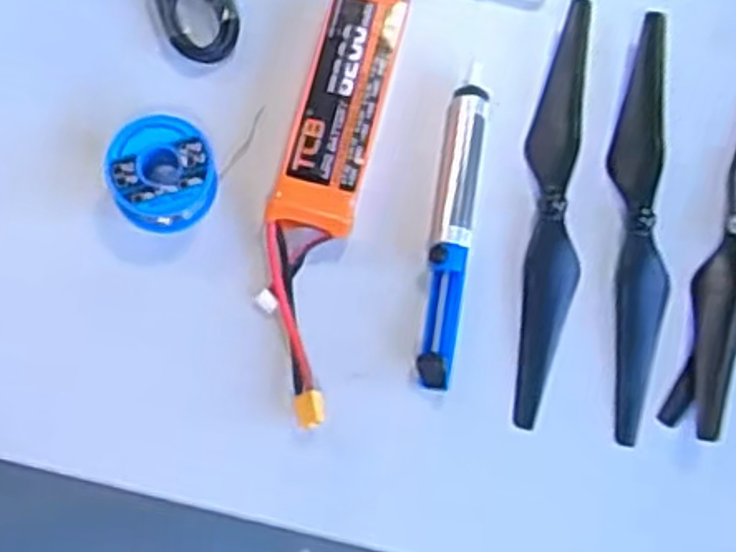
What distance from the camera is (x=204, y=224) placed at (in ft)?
1.678

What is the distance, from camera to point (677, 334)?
51.5 centimetres

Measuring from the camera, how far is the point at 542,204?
0.524 m

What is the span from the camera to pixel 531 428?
49.9 cm

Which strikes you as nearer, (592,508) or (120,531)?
(592,508)

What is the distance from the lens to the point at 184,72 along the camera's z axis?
537 millimetres

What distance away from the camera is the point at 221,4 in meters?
0.541

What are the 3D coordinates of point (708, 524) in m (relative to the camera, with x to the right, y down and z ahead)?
(0.168, 0.123, 0.486)

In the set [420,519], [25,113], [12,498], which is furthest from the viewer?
[12,498]

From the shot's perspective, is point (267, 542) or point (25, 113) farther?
point (267, 542)

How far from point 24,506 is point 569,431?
82.6 cm

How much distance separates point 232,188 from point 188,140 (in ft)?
0.120

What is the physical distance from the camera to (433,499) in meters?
0.484

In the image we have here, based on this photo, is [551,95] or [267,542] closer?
[551,95]

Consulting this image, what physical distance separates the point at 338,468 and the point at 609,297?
0.550 ft

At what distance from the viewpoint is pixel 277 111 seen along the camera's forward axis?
0.529 m

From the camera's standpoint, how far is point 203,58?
0.536 m

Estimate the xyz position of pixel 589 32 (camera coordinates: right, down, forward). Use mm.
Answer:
(122, -134, 542)

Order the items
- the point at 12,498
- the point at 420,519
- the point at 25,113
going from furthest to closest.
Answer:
the point at 12,498, the point at 25,113, the point at 420,519

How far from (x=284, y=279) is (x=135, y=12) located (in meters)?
0.175

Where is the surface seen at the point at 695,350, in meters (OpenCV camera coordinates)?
(0.171, 0.039, 0.515)

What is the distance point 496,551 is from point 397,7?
28.7cm

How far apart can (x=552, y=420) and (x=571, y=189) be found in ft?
0.405
